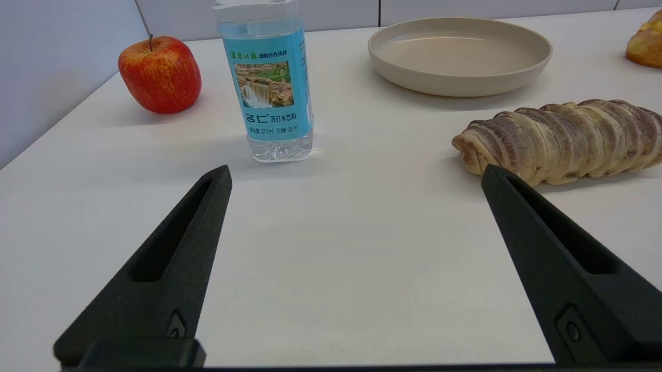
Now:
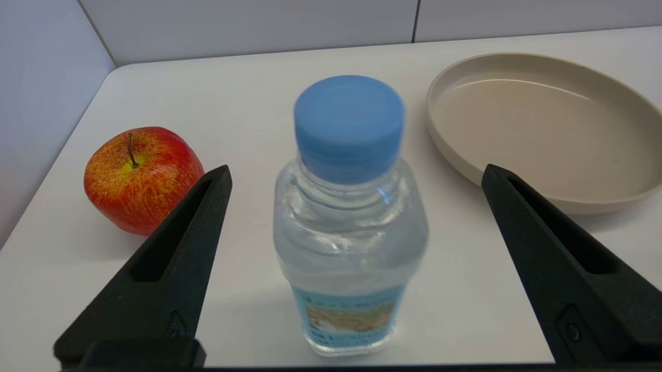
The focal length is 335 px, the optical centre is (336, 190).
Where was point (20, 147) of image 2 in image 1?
[80, 67]
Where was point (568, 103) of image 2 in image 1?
[488, 49]
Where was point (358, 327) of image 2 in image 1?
[271, 98]
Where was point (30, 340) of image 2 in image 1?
[69, 156]
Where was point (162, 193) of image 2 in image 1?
[167, 65]
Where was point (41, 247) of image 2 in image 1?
[83, 120]
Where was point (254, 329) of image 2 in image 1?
[218, 151]
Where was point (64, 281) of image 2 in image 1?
[95, 134]
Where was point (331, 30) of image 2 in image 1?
[313, 16]
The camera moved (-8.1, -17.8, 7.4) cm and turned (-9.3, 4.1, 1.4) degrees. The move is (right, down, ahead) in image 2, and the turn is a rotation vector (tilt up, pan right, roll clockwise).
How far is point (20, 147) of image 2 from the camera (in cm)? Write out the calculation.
In image 1: (80, 67)
Lens distortion: small
Without the rotation = (80, 67) rotated by (9.3, -4.1, -1.4) degrees = (12, -2)
Parallax in y = -2 - 147 = -149 px
Pixels from centre = -2 - 190 = -192 px
Depth = (focal length × move down - pixels from centre × move ahead) / parallax = (335 × (-17.8) - (-192) × 7.4) / (-149) = (-5963 - (-1420.8)) / (-149) = -4542.2 / (-149) = 30.5 cm
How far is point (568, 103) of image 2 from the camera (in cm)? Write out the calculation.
In image 1: (488, 49)
Lens distortion: small
Without the rotation = (488, 49) rotated by (9.3, -4.1, -1.4) degrees = (467, -18)
Parallax in y = -18 - 103 = -121 px
Pixels from centre = -18 - 190 = -208 px
Depth = (focal length × move down - pixels from centre × move ahead) / parallax = (335 × (-17.8) - (-208) × 7.4) / (-121) = (-5963 - (-1539.2)) / (-121) = -4423.8 / (-121) = 36.6 cm
